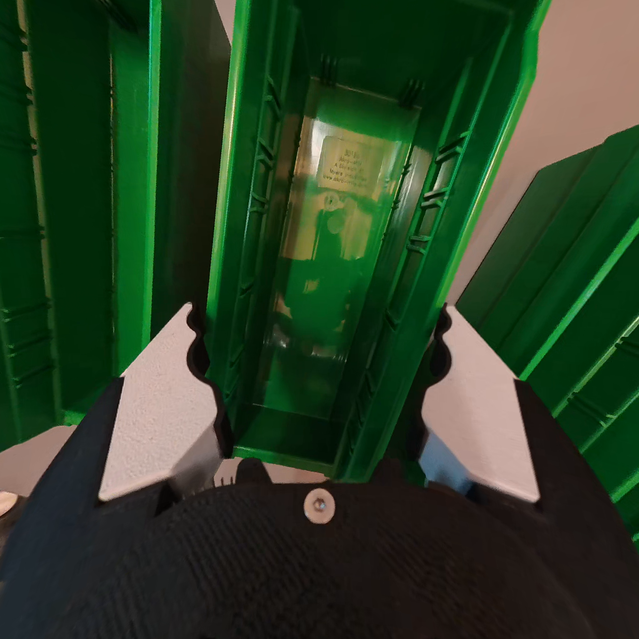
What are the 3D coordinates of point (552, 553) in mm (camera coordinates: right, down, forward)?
(41, 41, 47)

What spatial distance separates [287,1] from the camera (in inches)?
4.68

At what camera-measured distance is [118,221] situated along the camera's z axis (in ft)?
0.676

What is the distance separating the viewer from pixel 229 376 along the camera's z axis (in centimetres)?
16.3

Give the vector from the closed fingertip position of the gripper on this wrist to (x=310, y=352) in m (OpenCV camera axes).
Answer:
(-0.008, 0.042, 0.076)

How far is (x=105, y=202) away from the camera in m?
0.196

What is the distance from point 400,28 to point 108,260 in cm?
23.9

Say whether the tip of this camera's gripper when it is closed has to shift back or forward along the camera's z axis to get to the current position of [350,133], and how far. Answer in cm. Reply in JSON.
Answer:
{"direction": "forward", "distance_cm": 2.7}

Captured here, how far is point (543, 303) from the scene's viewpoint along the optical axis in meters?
0.136

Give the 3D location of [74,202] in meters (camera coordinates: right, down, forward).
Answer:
(-0.160, -0.076, 0.175)

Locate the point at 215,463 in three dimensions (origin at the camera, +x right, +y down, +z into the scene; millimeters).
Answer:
(-28, 39, 73)

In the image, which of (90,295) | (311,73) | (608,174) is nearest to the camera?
(608,174)

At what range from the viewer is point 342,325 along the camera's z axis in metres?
0.221

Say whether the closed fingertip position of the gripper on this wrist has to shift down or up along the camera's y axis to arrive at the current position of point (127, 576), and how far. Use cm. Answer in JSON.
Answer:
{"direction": "down", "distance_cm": 5.4}

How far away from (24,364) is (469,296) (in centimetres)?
31.2

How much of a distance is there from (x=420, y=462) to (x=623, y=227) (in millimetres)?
130

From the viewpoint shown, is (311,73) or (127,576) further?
(311,73)

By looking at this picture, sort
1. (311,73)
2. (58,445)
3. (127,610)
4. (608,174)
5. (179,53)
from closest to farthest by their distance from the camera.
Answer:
(127,610), (179,53), (608,174), (311,73), (58,445)

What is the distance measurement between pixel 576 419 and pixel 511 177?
0.577ft

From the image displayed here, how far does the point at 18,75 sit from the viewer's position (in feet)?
0.435

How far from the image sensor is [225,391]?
0.532 feet

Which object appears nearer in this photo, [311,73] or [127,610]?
[127,610]

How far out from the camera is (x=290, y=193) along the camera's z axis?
189mm

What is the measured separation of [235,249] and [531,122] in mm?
216

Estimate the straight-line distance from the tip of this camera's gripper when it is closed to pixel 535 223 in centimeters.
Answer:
14.4

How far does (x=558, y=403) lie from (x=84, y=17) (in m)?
0.389

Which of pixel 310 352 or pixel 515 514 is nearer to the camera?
pixel 515 514
